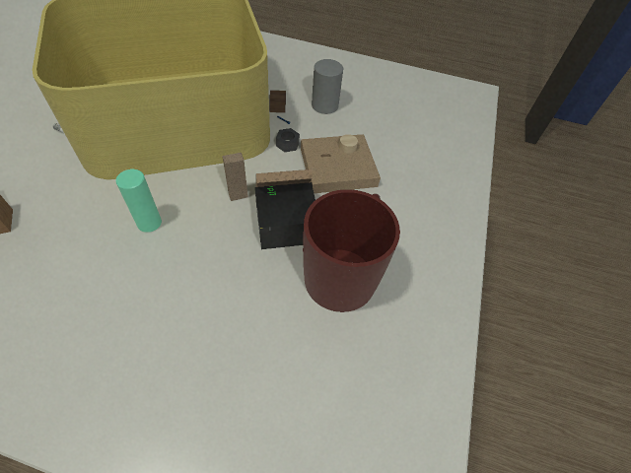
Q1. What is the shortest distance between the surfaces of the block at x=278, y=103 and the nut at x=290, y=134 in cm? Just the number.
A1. 5.8

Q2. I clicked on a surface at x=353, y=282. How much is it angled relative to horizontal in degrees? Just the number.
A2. 88

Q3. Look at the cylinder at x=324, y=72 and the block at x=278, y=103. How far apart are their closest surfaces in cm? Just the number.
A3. 4.3

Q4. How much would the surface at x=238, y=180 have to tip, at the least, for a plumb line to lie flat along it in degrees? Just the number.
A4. 0

